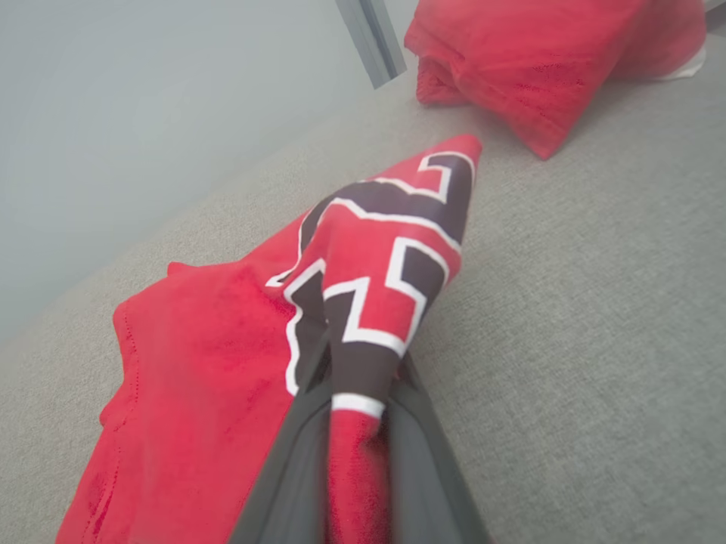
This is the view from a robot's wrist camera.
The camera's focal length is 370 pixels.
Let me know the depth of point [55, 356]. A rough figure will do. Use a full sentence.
Seen from the camera, point [55, 356] lies at a depth of 30 centimetres.

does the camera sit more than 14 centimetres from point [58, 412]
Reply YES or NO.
YES

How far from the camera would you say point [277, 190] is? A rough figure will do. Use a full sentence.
The image puts point [277, 190] at a depth of 32 centimetres.

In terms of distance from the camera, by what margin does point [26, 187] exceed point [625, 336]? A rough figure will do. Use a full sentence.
The offset in depth of point [26, 187] relative to point [625, 336] is 48 centimetres.

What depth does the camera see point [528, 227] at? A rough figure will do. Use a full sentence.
Point [528, 227] has a depth from the camera of 18 centimetres.

